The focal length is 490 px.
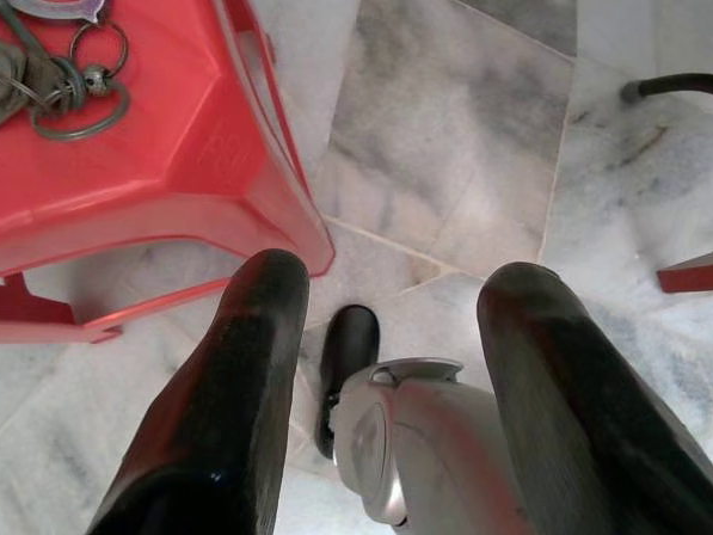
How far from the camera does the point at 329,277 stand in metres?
0.65

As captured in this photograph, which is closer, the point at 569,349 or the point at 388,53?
the point at 569,349

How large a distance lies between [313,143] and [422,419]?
19.09 inches

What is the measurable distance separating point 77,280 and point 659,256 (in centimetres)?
79.7

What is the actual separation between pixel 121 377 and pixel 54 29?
1.747ft

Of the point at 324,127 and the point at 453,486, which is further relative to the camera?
the point at 324,127

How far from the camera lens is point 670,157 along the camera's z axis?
2.282ft

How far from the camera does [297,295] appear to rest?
102 mm

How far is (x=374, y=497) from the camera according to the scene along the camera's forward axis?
29.0cm

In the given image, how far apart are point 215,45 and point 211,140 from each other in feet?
0.13

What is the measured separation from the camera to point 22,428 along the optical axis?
0.62 meters

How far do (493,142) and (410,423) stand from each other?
0.51 m

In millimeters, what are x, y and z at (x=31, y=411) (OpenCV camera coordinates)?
(-416, 184, 618)

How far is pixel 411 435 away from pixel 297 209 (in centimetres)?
17.8

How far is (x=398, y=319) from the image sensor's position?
25.71 inches

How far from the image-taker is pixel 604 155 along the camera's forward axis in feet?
2.25

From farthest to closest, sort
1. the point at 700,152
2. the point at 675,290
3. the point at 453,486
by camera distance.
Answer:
the point at 700,152, the point at 675,290, the point at 453,486

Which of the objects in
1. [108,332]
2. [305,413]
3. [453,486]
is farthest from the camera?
[305,413]

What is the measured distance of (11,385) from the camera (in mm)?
617

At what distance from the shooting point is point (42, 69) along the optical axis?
7.02 inches

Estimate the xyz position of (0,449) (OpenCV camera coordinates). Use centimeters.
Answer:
(-45.2, 23.2, 61.5)

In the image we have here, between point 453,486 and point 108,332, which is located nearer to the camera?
point 453,486

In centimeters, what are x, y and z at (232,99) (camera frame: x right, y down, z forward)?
(-5.4, -7.3, 21.1)
